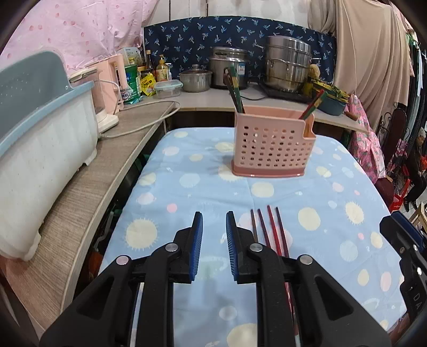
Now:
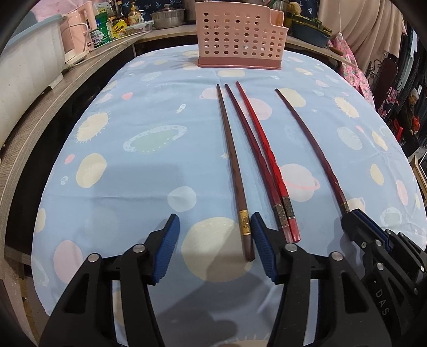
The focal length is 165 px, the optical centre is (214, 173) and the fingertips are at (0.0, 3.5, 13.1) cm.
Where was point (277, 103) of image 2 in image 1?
[297, 230]
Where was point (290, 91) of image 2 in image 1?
[310, 210]
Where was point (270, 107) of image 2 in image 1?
[291, 236]
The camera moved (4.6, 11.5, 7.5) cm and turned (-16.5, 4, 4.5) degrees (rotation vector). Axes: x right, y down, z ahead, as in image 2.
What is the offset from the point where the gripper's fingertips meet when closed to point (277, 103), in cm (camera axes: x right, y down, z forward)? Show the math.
Match in image 1: (297, 230)
Lens distortion: too large to triangulate
Depth: about 21.1 cm
Right of the camera: about 9.2 cm
Down from the camera: about -10.1 cm
Offset = (right, down, depth) - fingertips = (9.2, -10.1, 21.1) - (0.0, 3.5, 13.1) = (9.2, -13.6, 8.0) cm
Between the fingers? no
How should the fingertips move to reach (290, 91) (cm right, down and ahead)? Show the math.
Match in image 1: (310, 210)
Lens distortion: too large to triangulate
Depth: about 23.5 cm
Right of the camera: about 13.1 cm
Down from the camera: about -14.1 cm
Offset = (right, down, depth) - fingertips = (13.1, -14.1, 23.5) - (0.0, 3.5, 13.1) = (13.1, -17.6, 10.4) cm
Between the fingers? no
